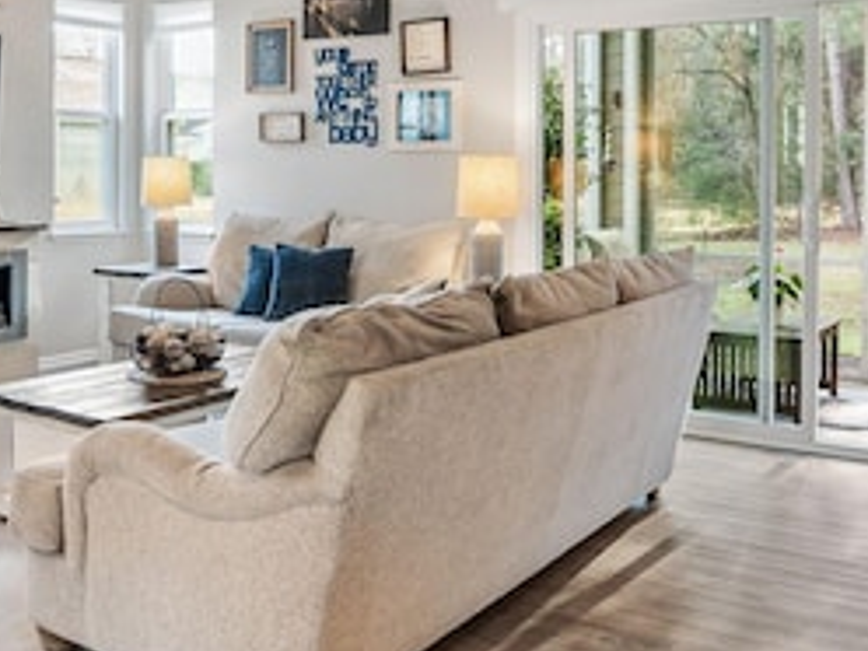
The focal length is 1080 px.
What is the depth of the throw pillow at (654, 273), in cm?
352.7
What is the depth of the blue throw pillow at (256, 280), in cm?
573.0
